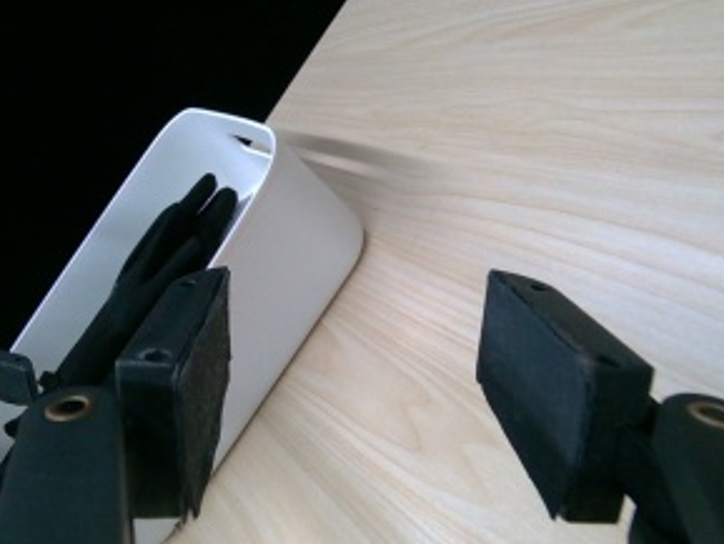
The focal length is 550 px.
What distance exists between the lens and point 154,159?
427mm

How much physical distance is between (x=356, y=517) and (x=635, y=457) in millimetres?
219

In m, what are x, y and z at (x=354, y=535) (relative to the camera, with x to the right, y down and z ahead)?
(-0.004, 0.126, 0.261)

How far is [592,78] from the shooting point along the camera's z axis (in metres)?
0.308

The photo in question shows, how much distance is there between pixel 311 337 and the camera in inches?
13.63

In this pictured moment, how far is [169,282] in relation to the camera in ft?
0.989

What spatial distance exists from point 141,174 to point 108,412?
403 mm

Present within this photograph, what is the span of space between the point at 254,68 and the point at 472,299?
87.8cm

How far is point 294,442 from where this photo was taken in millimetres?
312

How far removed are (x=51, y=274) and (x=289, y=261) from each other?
835 millimetres

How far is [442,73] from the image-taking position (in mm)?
396

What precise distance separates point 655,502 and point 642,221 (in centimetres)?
20.9

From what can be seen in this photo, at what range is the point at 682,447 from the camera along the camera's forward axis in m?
0.065

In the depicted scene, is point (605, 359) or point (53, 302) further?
point (53, 302)

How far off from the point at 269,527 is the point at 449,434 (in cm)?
11.7

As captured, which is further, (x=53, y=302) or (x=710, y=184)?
(x=53, y=302)

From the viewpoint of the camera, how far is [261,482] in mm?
313

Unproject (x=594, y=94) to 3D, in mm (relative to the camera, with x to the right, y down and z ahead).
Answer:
(122, -94, 302)

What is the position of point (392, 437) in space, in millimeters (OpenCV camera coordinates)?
(14, 83, 275)

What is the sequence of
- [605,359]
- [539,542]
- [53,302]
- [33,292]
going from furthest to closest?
[33,292] > [53,302] > [539,542] > [605,359]

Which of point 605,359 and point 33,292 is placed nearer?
point 605,359

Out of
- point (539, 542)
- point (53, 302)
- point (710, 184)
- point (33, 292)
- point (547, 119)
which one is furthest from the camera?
point (33, 292)

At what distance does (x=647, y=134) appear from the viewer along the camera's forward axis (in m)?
0.271
